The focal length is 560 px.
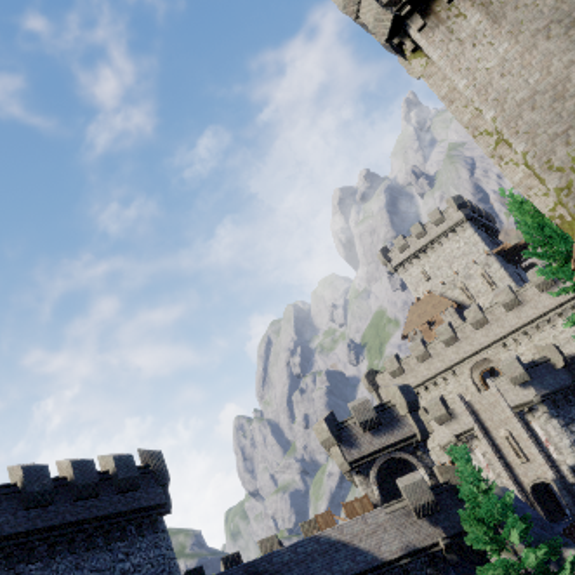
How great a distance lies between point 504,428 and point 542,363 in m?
5.90

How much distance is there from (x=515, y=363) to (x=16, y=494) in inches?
1516

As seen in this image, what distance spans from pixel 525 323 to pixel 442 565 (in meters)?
26.4

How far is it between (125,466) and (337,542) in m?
13.0

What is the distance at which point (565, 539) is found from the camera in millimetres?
35182

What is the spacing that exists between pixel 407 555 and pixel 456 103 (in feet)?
76.6

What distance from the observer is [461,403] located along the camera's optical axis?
50.0 metres

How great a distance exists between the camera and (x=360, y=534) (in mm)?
32126

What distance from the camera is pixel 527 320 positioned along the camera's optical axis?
52146mm

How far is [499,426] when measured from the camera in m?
48.7

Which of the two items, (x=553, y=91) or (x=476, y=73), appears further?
(x=476, y=73)

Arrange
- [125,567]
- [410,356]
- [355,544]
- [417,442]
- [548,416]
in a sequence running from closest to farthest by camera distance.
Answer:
[125,567] → [355,544] → [417,442] → [548,416] → [410,356]

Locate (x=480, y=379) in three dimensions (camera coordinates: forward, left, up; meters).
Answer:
(54.39, -16.64, -8.44)

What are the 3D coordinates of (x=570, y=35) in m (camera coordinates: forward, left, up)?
(18.19, -7.95, 7.32)

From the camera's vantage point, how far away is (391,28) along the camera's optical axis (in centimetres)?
2136

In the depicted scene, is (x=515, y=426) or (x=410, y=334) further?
(x=410, y=334)

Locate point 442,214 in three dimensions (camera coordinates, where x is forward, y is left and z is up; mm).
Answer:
(69828, -17137, 8412)

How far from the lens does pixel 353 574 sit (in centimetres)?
3133

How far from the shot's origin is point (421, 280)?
71.1m

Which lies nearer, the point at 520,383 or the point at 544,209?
the point at 544,209

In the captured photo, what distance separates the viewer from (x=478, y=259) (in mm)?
67772

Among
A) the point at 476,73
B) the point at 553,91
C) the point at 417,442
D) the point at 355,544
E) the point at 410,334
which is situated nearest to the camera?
the point at 553,91

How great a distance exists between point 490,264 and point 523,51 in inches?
1988
